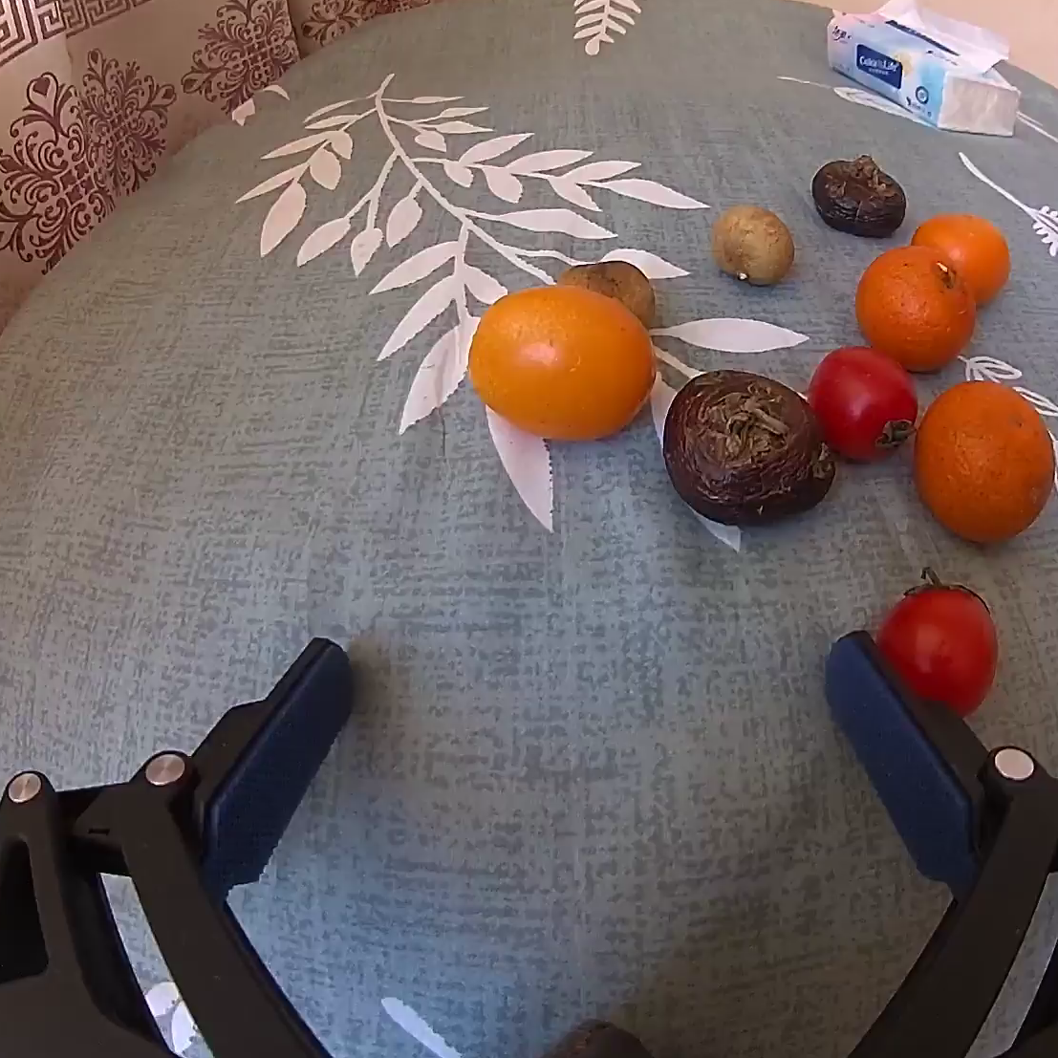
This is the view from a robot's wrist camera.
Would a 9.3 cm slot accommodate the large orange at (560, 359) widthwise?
yes
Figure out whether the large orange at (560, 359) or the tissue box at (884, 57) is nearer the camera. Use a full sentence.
Out of the tissue box at (884, 57) and the large orange at (560, 359), closest to the camera is the large orange.
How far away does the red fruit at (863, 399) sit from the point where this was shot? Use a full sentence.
The distance between the lens and the red fruit at (863, 399) is 0.129 m.
